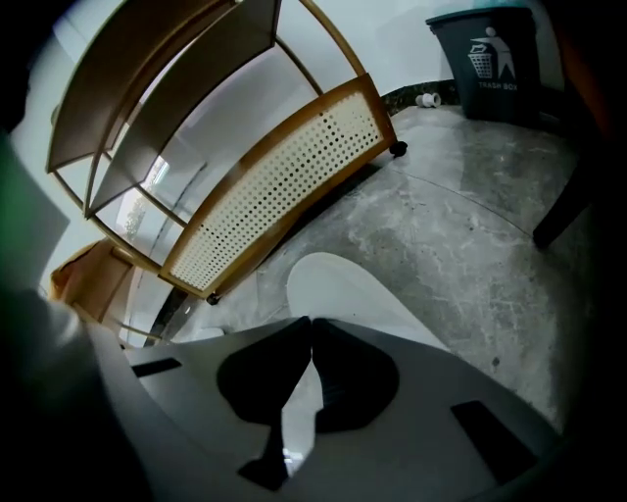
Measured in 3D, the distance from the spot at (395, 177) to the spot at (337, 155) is 0.13 m.
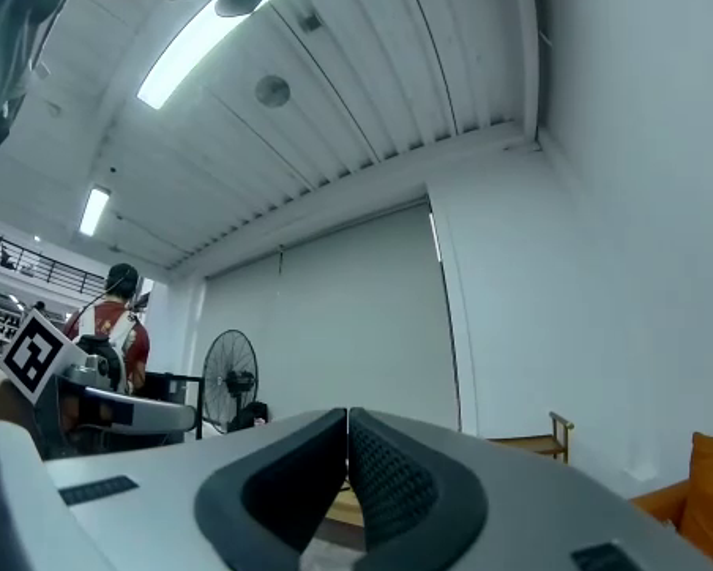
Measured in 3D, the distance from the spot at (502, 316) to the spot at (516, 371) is 0.33 m.
